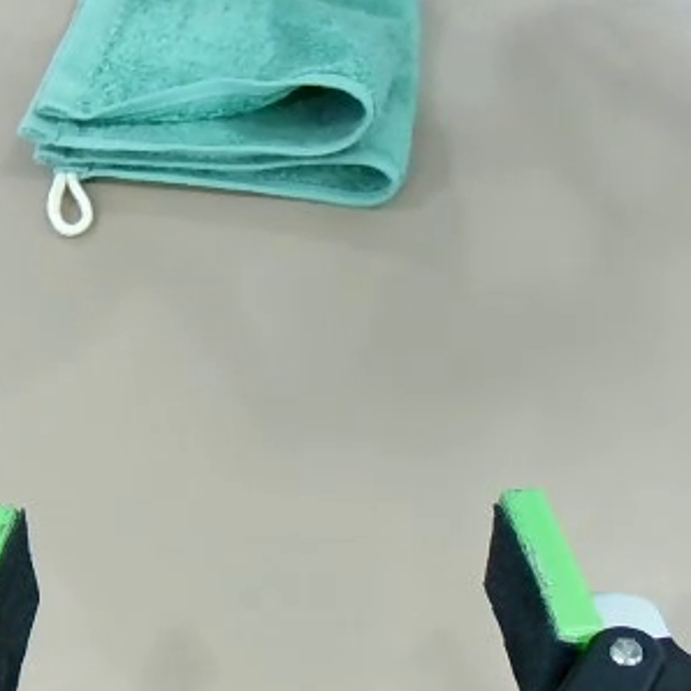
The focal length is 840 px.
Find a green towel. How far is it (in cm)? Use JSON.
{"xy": [274, 89], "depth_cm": 35.9}
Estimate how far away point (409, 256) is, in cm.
35.4
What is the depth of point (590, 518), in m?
0.287
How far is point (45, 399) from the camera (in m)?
0.315
